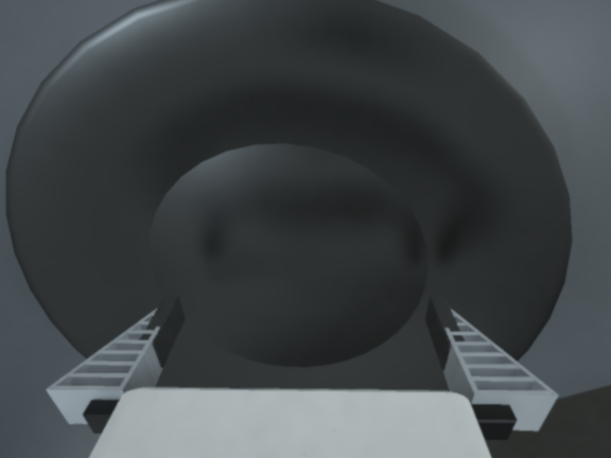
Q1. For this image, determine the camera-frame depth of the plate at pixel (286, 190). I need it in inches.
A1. 6.0 inches

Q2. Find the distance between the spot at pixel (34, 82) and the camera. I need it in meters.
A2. 0.140 meters

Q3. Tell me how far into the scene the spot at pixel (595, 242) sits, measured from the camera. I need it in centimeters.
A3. 15.9 centimeters

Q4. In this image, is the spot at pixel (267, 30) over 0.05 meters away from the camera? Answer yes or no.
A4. Yes

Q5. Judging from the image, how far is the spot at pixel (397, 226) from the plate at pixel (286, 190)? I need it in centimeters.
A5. 5.2 centimeters

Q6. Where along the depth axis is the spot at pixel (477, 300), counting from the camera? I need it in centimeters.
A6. 16.6 centimeters

